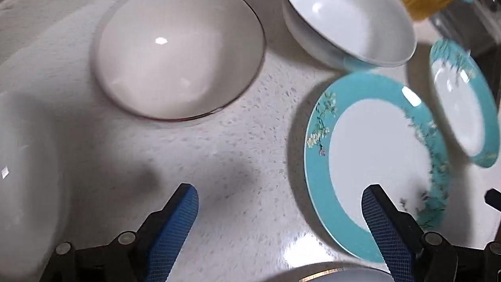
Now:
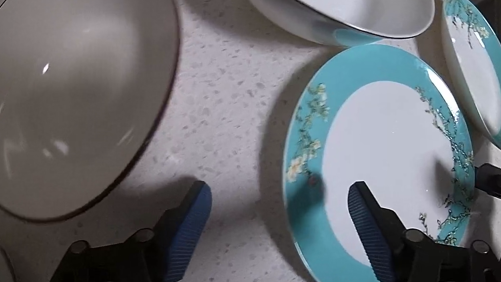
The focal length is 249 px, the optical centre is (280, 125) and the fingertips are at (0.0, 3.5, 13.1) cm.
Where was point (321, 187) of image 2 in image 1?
[328, 157]
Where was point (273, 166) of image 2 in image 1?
[297, 142]
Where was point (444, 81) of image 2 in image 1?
[427, 105]
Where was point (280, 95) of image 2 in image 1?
[306, 98]
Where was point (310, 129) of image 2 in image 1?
[323, 119]
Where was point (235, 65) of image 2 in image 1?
[279, 75]
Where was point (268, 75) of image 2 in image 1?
[299, 84]
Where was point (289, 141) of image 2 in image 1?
[310, 123]
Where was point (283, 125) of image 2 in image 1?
[307, 116]
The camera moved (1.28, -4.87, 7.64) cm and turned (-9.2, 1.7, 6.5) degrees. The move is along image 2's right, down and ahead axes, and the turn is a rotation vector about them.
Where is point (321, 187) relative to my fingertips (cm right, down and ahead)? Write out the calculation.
Same point in image 1: (328, 157)
Lens distortion: small
Without the rotation = (328, 157) rotated by (9.2, -1.7, -6.5) degrees = (321, 112)
Parallax in y = 112 - 187 = -75 px
Pixels from centre = 112 - 125 = -13 px
Depth = (focal length * move down - pixels from centre * move ahead) / parallax = (249 * (-4.87) - (-13) * 7.64) / (-75) = (-1212.63 - (-99.32)) / (-75) = -1113.31 / (-75) = 14.8 cm
Right of the camera = (x - centre x) * depth / focal length = (321 - 280) * 14.8 / 249 = 2.4 cm
Down from the camera = (y - centre y) * depth / focal length = (187 - 125) * 14.8 / 249 = 3.7 cm
From the fingertips = (right, down, depth) - fingertips = (2.4, 3.7, 14.8) - (0.0, 3.5, 13.1) = (2.4, 0.2, 1.7) cm
Would closing now pinch that exact spot? no
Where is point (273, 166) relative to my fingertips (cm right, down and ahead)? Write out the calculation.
Same point in image 1: (297, 142)
Lens distortion: small
Without the rotation = (297, 142) rotated by (9.2, -1.7, -6.5) degrees = (289, 100)
Parallax in y = 100 - 166 = -66 px
Pixels from centre = 100 - 125 = -25 px
Depth = (focal length * move down - pixels from centre * move ahead) / parallax = (249 * (-4.87) - (-25) * 7.64) / (-66) = (-1212.63 - (-191)) / (-66) = -1021.63 / (-66) = 15.5 cm
Right of the camera = (x - centre x) * depth / focal length = (273 - 280) * 15.5 / 249 = -0.4 cm
Down from the camera = (y - centre y) * depth / focal length = (166 - 125) * 15.5 / 249 = 2.6 cm
From the fingertips = (right, down, depth) - fingertips = (-0.4, 2.6, 15.5) - (0.0, 3.5, 13.1) = (-0.4, -0.9, 2.4) cm
Would closing now pinch that exact spot? no
